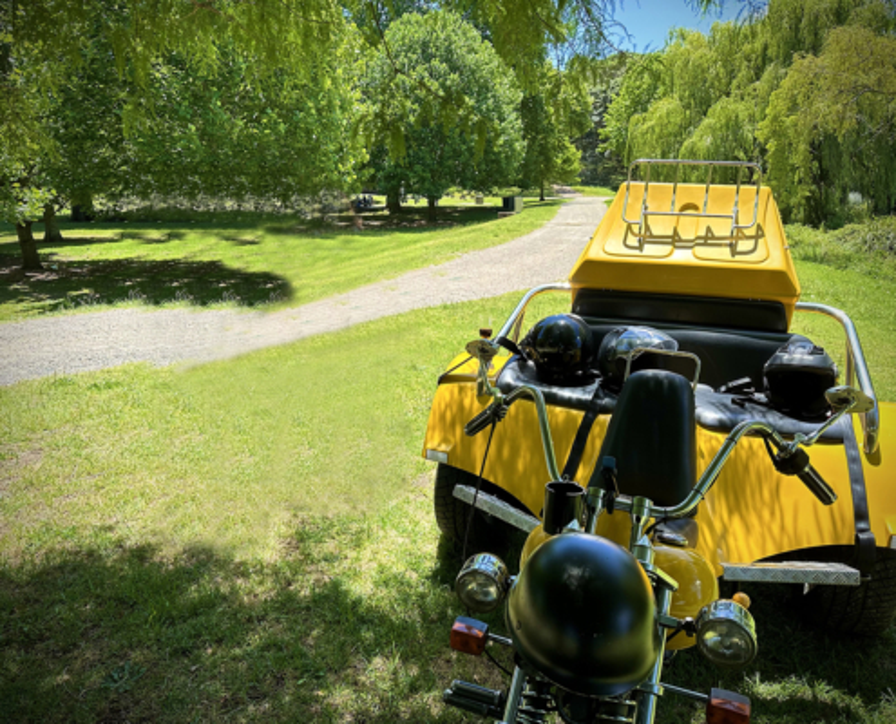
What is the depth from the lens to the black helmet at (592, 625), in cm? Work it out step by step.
Opposite edges: (584, 533), (584, 694)
Actual size across the view ≈ 29.2 cm
Apparent size = 694 − 533 = 161 px
Focal length ≈ 670 px
Distance = focal length × actual size ÷ apparent size = 670 × 29.2 ÷ 161 = 121.5 cm
